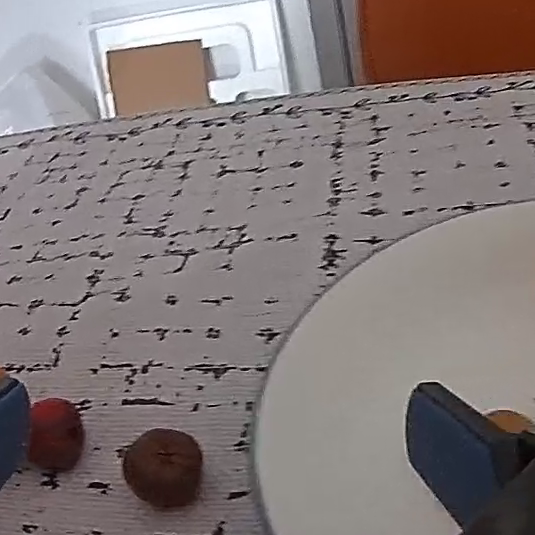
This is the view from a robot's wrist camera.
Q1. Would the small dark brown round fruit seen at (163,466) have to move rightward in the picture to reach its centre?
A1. Yes.

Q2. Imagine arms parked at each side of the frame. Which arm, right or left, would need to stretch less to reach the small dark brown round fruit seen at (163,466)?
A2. Left.

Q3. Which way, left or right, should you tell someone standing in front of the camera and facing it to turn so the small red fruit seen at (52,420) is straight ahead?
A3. Right.

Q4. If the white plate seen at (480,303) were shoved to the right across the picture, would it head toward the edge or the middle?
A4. The edge.

